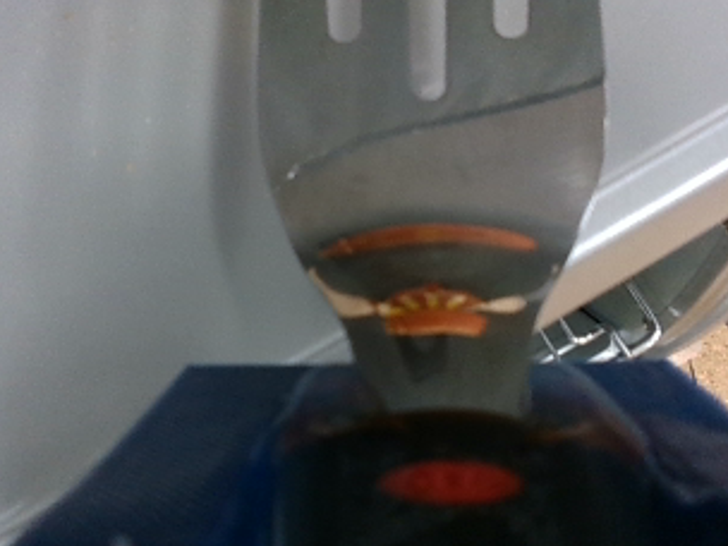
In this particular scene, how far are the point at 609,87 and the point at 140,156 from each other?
93mm

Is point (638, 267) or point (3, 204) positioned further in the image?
point (638, 267)

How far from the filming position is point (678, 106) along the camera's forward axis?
5.74 inches

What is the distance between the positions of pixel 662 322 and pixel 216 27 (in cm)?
17.9

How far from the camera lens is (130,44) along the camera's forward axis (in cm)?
14.5

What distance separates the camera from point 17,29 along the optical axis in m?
0.146

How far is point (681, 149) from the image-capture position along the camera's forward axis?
0.145m

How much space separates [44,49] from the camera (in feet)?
0.475

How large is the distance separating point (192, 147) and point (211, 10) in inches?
1.16

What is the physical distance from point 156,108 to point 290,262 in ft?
0.132

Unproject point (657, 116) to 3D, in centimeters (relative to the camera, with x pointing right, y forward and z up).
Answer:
(5.8, 14.5, 3.1)

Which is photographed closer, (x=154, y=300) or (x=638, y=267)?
(x=154, y=300)

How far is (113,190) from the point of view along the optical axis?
0.138m

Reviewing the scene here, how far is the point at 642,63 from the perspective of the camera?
0.147 m

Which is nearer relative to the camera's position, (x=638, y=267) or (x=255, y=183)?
(x=255, y=183)

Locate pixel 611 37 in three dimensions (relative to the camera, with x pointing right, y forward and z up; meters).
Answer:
(0.050, 0.149, 0.048)

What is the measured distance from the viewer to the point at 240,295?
0.438 feet

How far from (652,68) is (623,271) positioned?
0.042m

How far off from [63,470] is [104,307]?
0.029 meters

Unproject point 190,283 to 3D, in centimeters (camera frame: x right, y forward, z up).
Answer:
(-3.2, 13.4, -0.2)

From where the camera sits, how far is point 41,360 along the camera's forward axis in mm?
130
